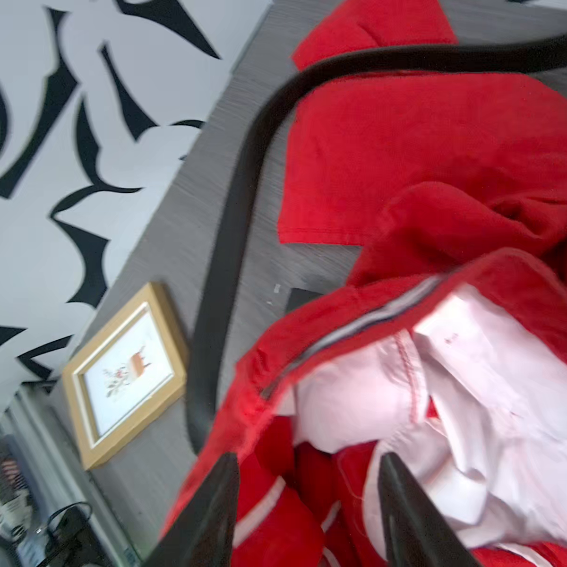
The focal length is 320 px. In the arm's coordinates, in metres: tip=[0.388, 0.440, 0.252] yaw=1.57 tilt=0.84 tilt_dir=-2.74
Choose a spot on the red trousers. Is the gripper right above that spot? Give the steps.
Red trousers: pixel (442, 162)
Spot straight below the gripper: (400, 421)
Error right in the image ~ 0.047 m
Error up in the image ~ 0.199 m
Image right, in the arm's axes = (cos(yaw), sin(yaw)) = (cos(1.57), sin(1.57)) = (0.001, 1.000)
Image up, in the arm's axes = (-sin(yaw), cos(yaw)) = (-1.000, 0.001)
Move = error right * image right + error up * image up = 0.047 * (0.001, 1.000) + 0.199 * (-1.000, 0.001) = (-0.199, 0.047) m
Target = tip + move = (0.388, 0.440) + (-0.199, 0.047) = (0.189, 0.487) m
Distance to move = sqrt((-0.199)**2 + 0.047**2) = 0.204 m
Lined up (within 0.02 m)? 0.204 >= 0.02, so no
